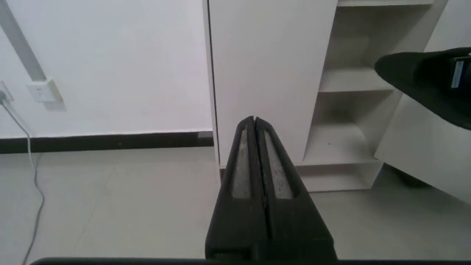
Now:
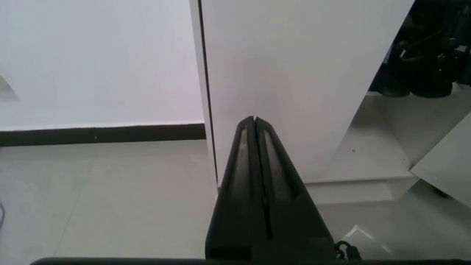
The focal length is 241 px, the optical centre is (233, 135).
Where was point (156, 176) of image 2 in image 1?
[169, 173]
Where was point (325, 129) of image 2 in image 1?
[296, 115]
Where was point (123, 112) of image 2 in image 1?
[145, 122]
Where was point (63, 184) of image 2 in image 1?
[92, 179]
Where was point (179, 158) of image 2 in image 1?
[188, 160]
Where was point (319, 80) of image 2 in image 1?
[286, 77]
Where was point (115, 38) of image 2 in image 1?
[148, 63]
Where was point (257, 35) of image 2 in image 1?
[245, 48]
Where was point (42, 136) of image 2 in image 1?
[77, 142]
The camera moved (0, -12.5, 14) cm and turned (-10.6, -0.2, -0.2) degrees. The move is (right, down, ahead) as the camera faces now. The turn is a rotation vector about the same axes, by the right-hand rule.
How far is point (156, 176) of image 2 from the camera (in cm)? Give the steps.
In image 1: (169, 173)
Lens distortion: small
With the camera's turn undone = (169, 173) rotated by (10.6, 0.2, 0.2) degrees = (171, 128)
Disparity in y = 128 - 176 = -48 px
Pixels from centre = 128 - 135 = -7 px
Depth = (focal length × move down - pixels from centre × move ahead) / disparity = (241 × (-12.5) - (-7) × 14) / (-48) = (-3012.5 - (-98)) / (-48) = -2914.5 / (-48) = 60.7 cm
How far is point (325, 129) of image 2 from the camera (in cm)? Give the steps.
In image 1: (296, 115)
Lens distortion: small
With the camera's turn undone = (296, 115) rotated by (10.6, 0.2, 0.2) degrees = (299, 69)
Disparity in y = 69 - 129 = -60 px
Pixels from centre = 69 - 135 = -66 px
Depth = (focal length × move down - pixels from centre × move ahead) / disparity = (241 × (-12.5) - (-66) × 14) / (-60) = (-3012.5 - (-924)) / (-60) = -2088.5 / (-60) = 34.8 cm
